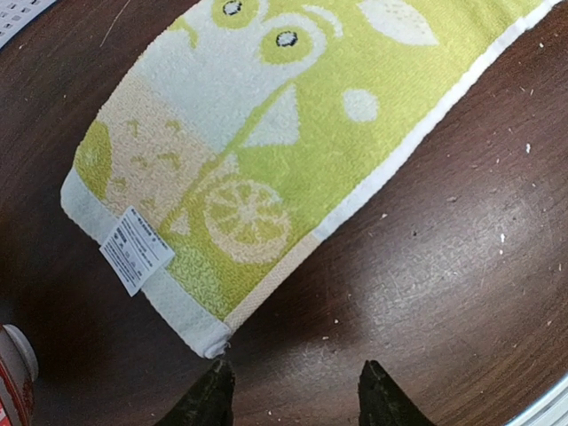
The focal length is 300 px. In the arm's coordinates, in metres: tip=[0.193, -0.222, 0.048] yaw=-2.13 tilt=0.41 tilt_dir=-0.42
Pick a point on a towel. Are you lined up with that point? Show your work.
Towel: at (259, 122)
Where the gripper would land: (299, 332)
Gap right in the image ≈ -0.016 m
Gap up in the image ≈ 0.094 m
Image right, in the arm's axes = (cos(yaw), sin(yaw)) = (cos(-2.13), sin(-2.13)) = (-0.531, -0.848)
Image up, in the arm's axes = (-sin(yaw), cos(yaw)) = (0.848, -0.531)
Move = gap right · image right + gap up · image up = -0.016 · (-0.531, -0.848) + 0.094 · (0.848, -0.531) = (0.088, -0.036) m
Goal = tip + move = (0.193, -0.222) + (0.088, -0.036) = (0.281, -0.258) m
Distance to move = √(0.088² + (-0.036)²) = 0.095 m
Lined up (within 0.02 m)? 0.095 ≥ 0.02, so no
